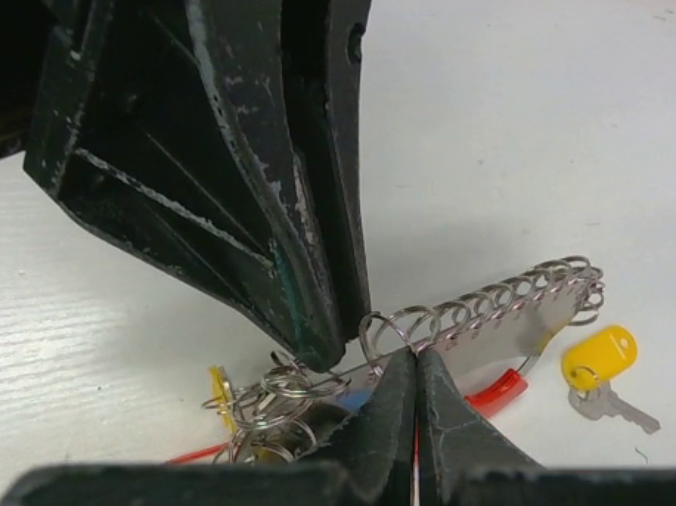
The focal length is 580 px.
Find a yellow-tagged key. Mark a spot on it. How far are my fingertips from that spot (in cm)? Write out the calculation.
Where the fingertips would meet: at (417, 360), depth ≈ 14.9 cm
Yellow-tagged key: at (607, 353), depth ≈ 28.6 cm
Ahead = object depth − fingertip depth = 28.6 − 14.9 = 13.7 cm
Right of the fingertips ≈ 9.3 cm
Down from the fingertips ≈ 1.2 cm
Total distance = √(ahead² + right² + down²) = √(13.7² + 9.3² + 1.2²) = 16.6 cm
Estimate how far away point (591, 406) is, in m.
0.28
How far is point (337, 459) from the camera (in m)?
0.08
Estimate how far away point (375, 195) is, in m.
0.27
